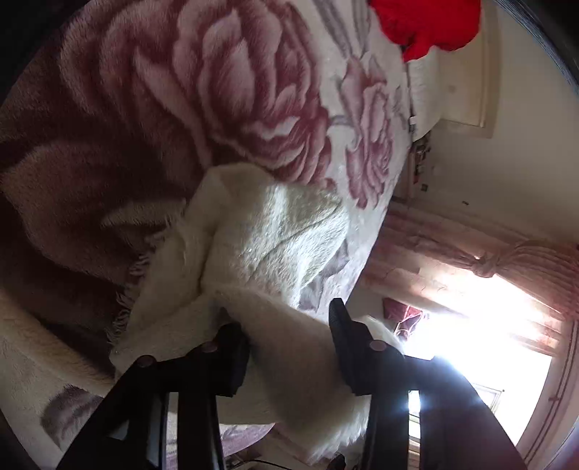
Determine the distance from the spot at pixel (387, 123) to the floral rose blanket near (203, 94). [m] Format: JSON
Answer:
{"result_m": 0.634}
Please estimate how far the spot at pixel (422, 264) lies from the spot at pixel (450, 338). [m] Format: JSON
Answer:
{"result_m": 0.636}
How far does the camera sit from the floral rose blanket near (203, 94) (m)? Format: JSON
Answer:
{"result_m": 0.144}
From where the camera sits, does the spot at pixel (171, 214) lie nearer than the spot at pixel (149, 140)? Format: JSON
Answer:
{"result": false}
Which sits closer to the camera, the spot at pixel (422, 264) or the spot at pixel (373, 86), in this frame? Format: JSON
Answer:
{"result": "spot at pixel (373, 86)"}
